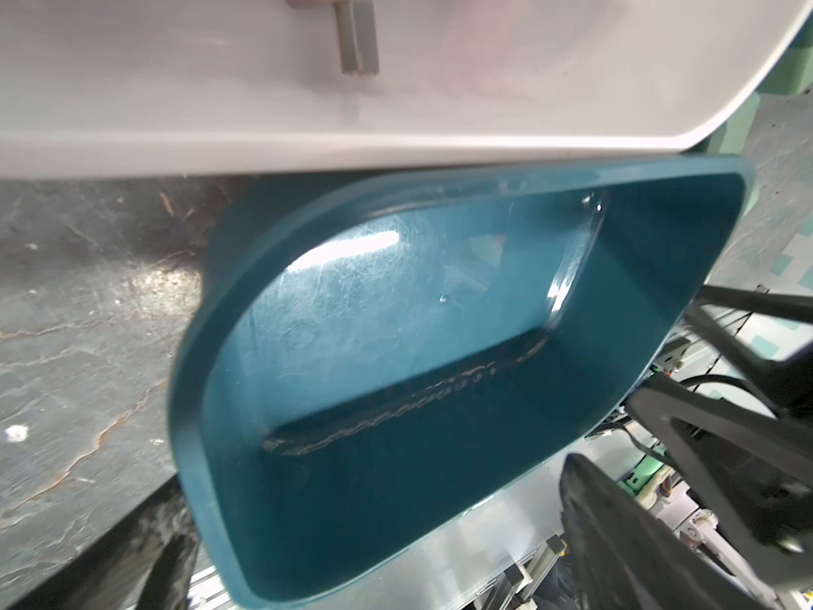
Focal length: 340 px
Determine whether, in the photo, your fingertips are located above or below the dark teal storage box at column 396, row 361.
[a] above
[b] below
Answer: b
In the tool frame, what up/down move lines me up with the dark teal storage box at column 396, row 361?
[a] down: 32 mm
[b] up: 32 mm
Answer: a
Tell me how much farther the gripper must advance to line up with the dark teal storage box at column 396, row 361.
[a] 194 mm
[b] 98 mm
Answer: b
